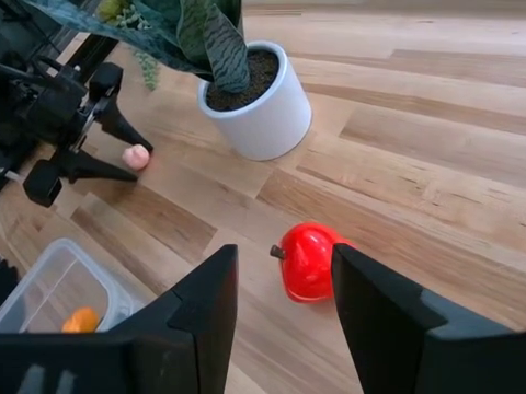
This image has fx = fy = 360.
Are my jaws positioned on the right of the red toy fruit at (304,252)?
(1) No
(2) Yes
1
Starting from the red toy fruit at (304,252), which way in the image do you go to reach the white pot at (264,127): up or down?
(1) down
(2) up
2
